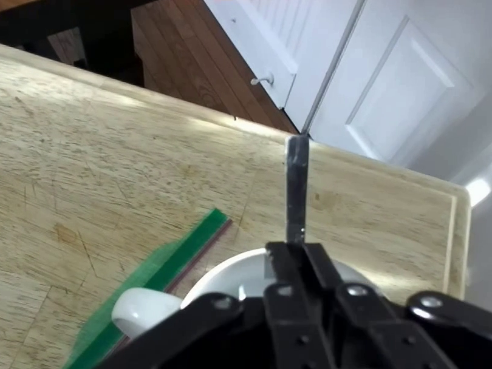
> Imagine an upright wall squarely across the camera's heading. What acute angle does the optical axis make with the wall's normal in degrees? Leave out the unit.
59
